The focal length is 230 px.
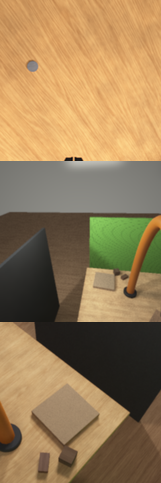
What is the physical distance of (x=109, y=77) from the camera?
440 mm

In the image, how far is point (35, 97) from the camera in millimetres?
409

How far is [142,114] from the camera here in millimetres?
487

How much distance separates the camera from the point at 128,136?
49.2cm

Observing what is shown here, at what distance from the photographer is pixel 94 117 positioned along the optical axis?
1.494ft

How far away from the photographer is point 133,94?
0.466m
